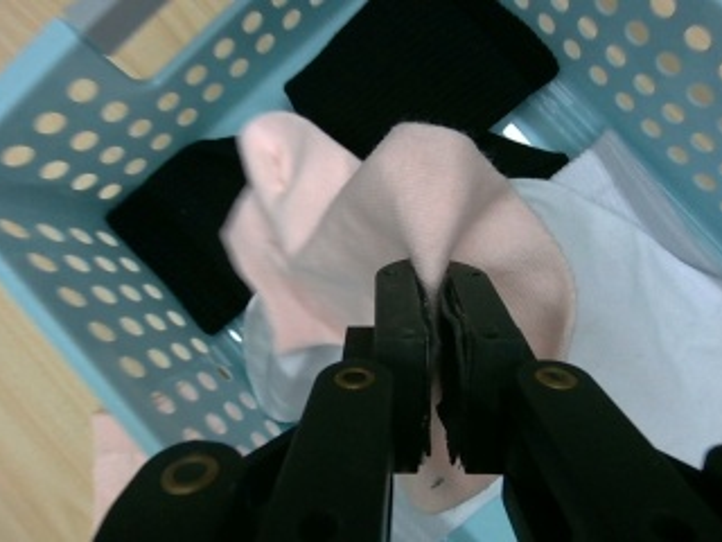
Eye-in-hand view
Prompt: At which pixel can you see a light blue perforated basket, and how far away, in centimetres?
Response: (46, 147), 17.0 centimeters

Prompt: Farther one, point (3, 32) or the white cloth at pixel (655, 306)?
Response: Point (3, 32).

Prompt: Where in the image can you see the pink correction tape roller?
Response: Pink correction tape roller not visible.

